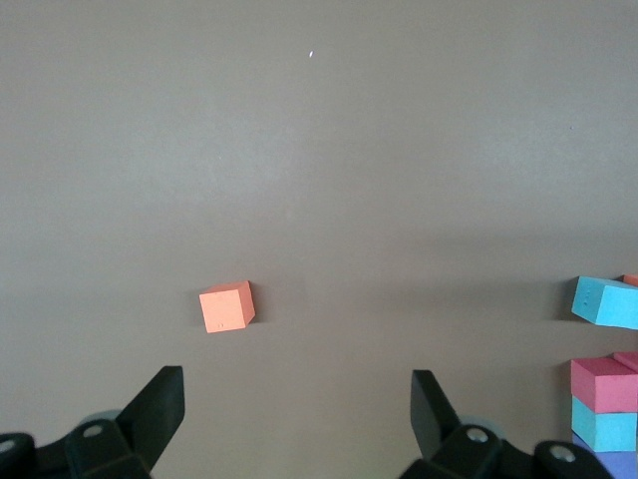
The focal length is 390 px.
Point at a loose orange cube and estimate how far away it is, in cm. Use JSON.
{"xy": [226, 306], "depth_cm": 57.0}
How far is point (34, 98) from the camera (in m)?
0.603
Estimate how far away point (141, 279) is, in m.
0.634
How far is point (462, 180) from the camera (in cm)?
58.8
